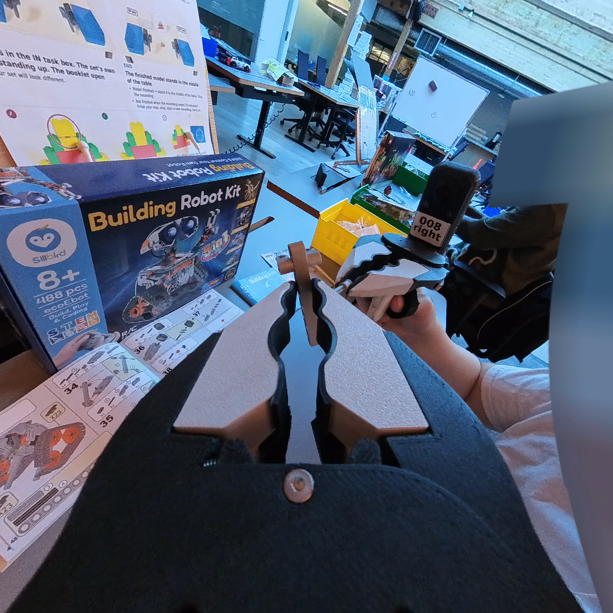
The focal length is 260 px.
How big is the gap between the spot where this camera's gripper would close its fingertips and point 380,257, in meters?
0.122

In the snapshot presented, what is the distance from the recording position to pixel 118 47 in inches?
11.35

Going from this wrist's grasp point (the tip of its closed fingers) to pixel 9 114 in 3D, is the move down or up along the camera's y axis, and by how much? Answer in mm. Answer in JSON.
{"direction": "up", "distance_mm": 157}

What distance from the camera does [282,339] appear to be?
103 millimetres

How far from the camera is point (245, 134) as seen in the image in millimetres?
3420

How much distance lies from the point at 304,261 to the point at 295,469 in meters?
0.107

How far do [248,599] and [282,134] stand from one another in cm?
504.1

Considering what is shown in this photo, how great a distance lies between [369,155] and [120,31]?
50.89 inches

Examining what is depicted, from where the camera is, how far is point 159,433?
0.208 ft

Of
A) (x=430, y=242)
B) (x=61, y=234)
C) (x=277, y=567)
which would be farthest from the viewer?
(x=430, y=242)

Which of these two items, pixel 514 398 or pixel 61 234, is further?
pixel 514 398

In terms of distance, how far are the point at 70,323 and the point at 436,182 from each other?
0.409 metres

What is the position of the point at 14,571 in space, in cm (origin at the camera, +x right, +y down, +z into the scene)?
(-24.1, 21.9, 21.2)

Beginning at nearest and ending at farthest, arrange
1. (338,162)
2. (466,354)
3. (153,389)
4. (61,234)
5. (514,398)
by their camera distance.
(153,389), (61,234), (514,398), (466,354), (338,162)

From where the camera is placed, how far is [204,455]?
0.194 feet

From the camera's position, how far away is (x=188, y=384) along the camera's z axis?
76 mm

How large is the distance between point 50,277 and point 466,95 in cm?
420.3

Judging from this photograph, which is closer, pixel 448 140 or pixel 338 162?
pixel 338 162

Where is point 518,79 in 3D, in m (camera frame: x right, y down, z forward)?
(4.093, -4.401, 4.976)

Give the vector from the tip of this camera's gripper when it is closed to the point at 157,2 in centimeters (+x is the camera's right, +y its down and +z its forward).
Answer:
(-17.8, -35.1, 15.6)

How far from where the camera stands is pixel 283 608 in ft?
0.122

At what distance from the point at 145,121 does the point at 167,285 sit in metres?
0.216

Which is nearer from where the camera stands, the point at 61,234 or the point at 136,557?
the point at 136,557

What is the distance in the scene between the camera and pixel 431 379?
0.252ft

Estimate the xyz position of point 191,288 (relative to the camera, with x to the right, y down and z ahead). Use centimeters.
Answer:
(-19.1, -2.9, 42.6)

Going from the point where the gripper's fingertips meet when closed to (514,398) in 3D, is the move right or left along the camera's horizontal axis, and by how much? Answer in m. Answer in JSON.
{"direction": "right", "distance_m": 0.293}

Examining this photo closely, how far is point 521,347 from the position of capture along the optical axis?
122.7 centimetres
